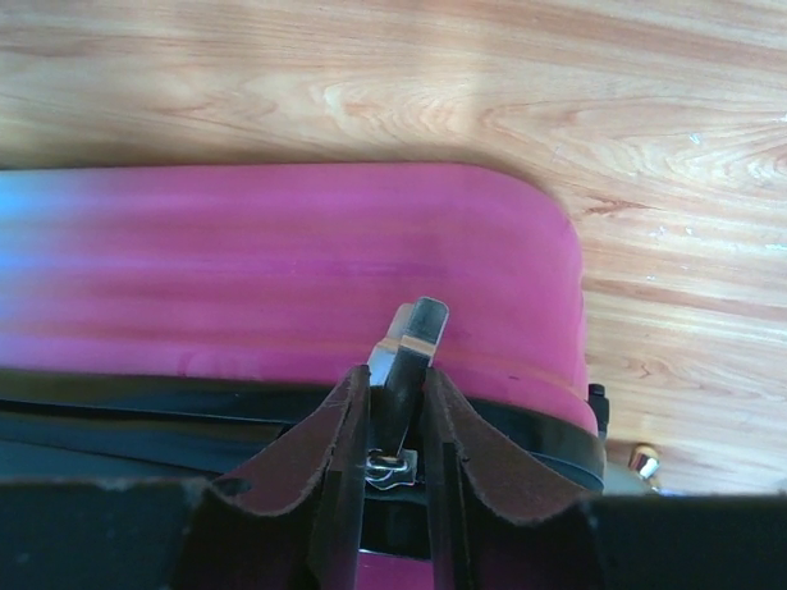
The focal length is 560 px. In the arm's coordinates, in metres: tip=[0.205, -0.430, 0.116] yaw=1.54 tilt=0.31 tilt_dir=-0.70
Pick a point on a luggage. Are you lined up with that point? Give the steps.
Luggage: pixel (234, 257)
Going straight down, the gripper lands at: (410, 317)
Gap right in the picture ≈ -0.065 m
Gap up in the picture ≈ -0.023 m, after correcting for the viewing angle (in raw pixels, the point is above the landing spot)
Picture right, in the arm's axes = (cos(yaw), sin(yaw)) = (cos(1.54), sin(1.54)) = (0.031, 1.000)
Picture up, in the arm's axes = (-sin(yaw), cos(yaw)) = (-1.000, 0.031)
Move = gap right × picture right + gap up × picture up = -0.065 × (0.031, 1.000) + (-0.023) × (-1.000, 0.031) = (0.021, -0.066) m
Goal = tip + move = (0.205, -0.430) + (0.021, -0.066) = (0.226, -0.496) m
Length of the move = √(0.021² + (-0.066)²) = 0.069 m
Lined up (within 0.02 m)? 0.069 ≥ 0.02, so no
